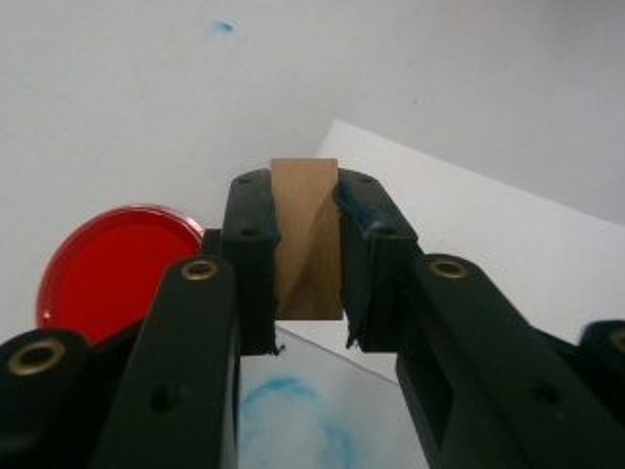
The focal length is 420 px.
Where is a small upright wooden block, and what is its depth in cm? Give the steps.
Position in the image: (307, 239)
Edges: (303, 160), (309, 320)
Size in pixels = √((309 − 303)² + (320 − 160)²) = 160 px
Physical size ≈ 3.8 cm
Depth = focal length × physical size / size in pixels = 420 × 3.8 / 160 = 10.0 cm
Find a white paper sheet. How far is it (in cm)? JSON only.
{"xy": [500, 235], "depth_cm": 18.0}
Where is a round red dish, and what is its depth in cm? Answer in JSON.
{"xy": [116, 264], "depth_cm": 17.6}
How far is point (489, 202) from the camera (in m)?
0.185
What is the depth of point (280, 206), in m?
0.101
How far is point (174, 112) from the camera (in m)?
0.214
